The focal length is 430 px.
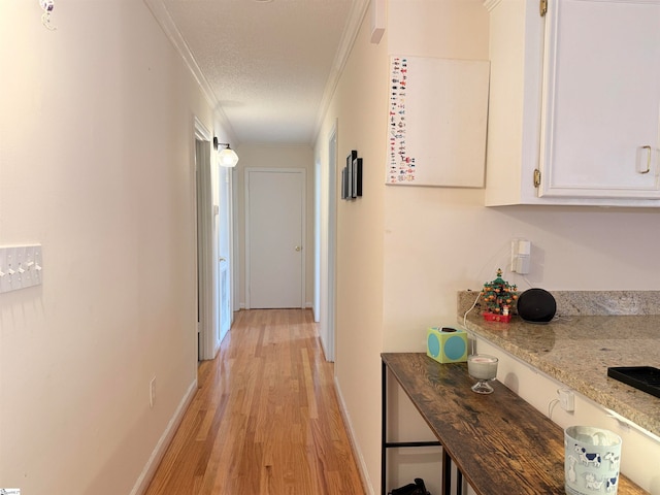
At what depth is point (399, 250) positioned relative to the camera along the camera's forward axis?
1.69m

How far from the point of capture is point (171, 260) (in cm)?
254

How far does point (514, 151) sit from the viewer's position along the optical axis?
60.0 inches

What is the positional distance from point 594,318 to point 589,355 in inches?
24.0

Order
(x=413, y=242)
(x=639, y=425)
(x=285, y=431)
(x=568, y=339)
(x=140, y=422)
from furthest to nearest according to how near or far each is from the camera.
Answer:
1. (x=285, y=431)
2. (x=140, y=422)
3. (x=413, y=242)
4. (x=568, y=339)
5. (x=639, y=425)

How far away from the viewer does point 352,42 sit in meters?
2.46

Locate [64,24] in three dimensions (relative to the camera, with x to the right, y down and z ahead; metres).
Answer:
(-0.82, -0.69, 1.33)

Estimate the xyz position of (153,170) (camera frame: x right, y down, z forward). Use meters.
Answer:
(-0.90, -0.39, 2.17)

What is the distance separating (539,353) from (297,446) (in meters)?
1.72

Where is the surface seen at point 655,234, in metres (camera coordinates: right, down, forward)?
(1.38, -0.05, 1.81)

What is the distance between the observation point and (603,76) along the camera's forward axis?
4.83 ft

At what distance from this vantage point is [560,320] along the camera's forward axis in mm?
1658

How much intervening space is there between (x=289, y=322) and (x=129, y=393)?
365 cm

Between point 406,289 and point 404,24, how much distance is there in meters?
1.02

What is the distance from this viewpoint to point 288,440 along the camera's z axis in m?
2.55

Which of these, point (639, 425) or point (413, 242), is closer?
point (639, 425)

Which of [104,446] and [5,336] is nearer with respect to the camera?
[5,336]

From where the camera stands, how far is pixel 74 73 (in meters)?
1.39

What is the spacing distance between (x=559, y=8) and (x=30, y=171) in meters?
1.71

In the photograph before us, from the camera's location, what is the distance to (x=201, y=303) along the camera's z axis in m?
3.82

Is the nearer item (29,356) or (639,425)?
(639,425)

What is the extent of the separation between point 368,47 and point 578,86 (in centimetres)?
95

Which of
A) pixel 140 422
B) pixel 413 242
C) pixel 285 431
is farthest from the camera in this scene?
pixel 285 431
